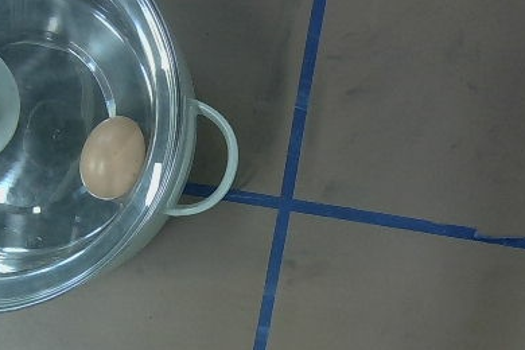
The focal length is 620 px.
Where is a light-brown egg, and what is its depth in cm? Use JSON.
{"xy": [115, 151], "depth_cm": 42.2}
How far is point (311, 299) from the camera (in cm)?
50.3
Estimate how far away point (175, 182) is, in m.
0.378
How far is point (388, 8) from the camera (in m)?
0.484
